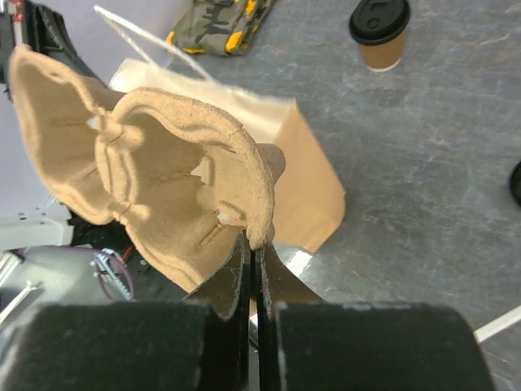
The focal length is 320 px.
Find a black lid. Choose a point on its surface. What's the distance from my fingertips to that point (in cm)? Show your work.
Where the fingertips would meet: pixel (254, 240), depth ≈ 14.9 cm
Black lid: pixel (377, 20), depth ≈ 46.5 cm
Ahead = object depth - fingertip depth = 46.5 - 14.9 = 31.6 cm
Right of the fingertips ≈ 17.6 cm
Down from the fingertips ≈ -27.9 cm
Straight-line distance = √(ahead² + right² + down²) = √(31.6² + 17.6² + (-27.9)²) = 45.7 cm
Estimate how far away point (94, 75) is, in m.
0.339
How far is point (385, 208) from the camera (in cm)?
48.4
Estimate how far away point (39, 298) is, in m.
0.746
